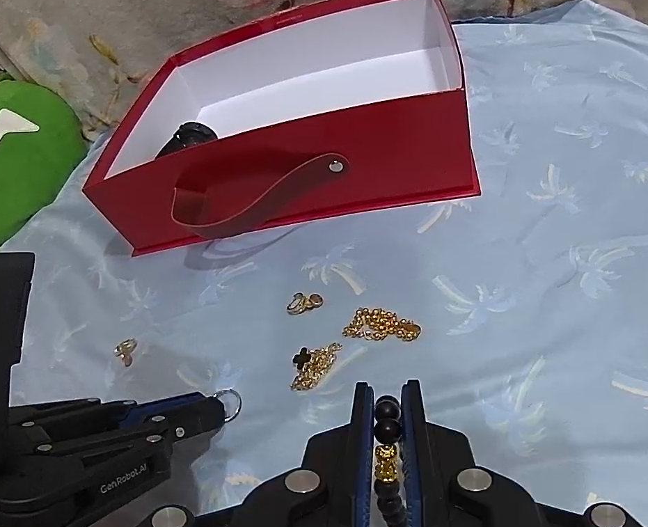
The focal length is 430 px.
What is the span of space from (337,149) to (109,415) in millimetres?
220

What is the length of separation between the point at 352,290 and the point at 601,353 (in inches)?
6.18

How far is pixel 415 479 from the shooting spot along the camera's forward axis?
73 millimetres

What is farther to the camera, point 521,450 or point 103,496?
point 521,450

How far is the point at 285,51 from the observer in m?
0.471

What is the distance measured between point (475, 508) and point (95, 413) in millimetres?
209

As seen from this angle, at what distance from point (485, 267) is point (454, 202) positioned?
0.235 ft

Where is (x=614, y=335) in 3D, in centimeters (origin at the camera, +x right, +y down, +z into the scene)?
(15.6, 3.8, 19.3)

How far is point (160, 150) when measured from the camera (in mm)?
454

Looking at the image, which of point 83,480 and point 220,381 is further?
point 220,381

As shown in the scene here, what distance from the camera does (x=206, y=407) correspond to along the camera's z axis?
0.223 meters

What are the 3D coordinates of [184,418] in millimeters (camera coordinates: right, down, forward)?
(-74, 78, 205)

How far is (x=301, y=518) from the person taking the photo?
67mm

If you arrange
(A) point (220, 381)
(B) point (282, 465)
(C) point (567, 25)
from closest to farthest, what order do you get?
(B) point (282, 465), (A) point (220, 381), (C) point (567, 25)

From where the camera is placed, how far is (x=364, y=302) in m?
0.268

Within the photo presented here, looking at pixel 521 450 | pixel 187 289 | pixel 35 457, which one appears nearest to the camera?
pixel 35 457

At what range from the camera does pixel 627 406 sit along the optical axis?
164mm

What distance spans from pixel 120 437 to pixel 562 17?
1.910ft

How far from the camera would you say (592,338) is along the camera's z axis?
0.197m

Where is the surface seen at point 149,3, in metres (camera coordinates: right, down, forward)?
(-0.260, -0.364, 0.494)

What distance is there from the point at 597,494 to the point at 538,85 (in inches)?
14.77

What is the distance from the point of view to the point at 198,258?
358 mm

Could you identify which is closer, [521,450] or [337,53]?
[521,450]
